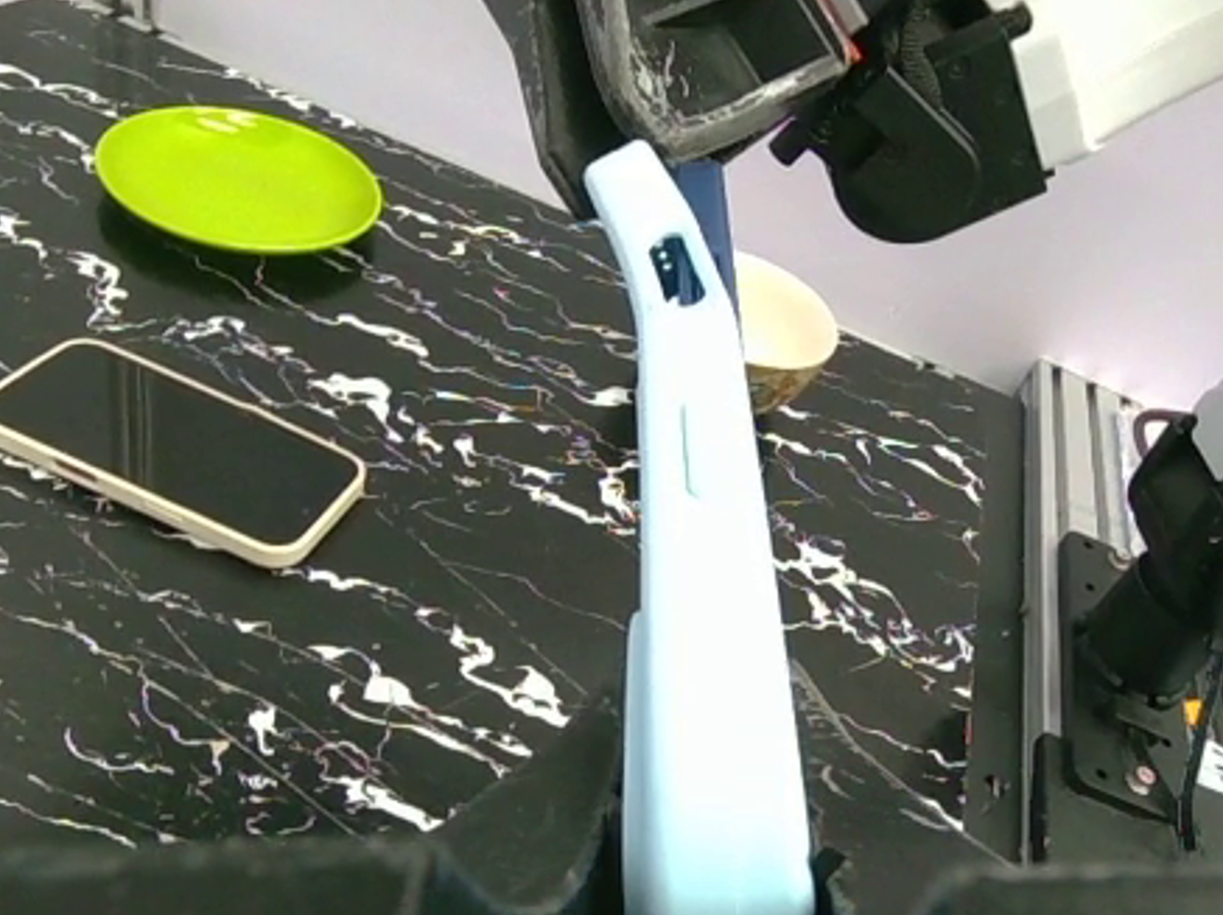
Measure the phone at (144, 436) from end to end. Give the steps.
True size ≈ 15.5 cm
Endpoints: (11, 377), (335, 522)
Size in pixels = √((335 − 11)² + (522 − 377)²) = 355 px
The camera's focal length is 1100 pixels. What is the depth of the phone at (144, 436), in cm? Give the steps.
Depth = focal length × true size ÷ size in pixels = 1100 × 15.5 ÷ 355 = 48.0 cm
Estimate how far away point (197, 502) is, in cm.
46.1
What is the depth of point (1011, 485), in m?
0.736
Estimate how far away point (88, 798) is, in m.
0.369
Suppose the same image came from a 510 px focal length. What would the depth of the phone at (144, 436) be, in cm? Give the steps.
Depth = focal length × true size ÷ size in pixels = 510 × 15.5 ÷ 355 = 22.3 cm
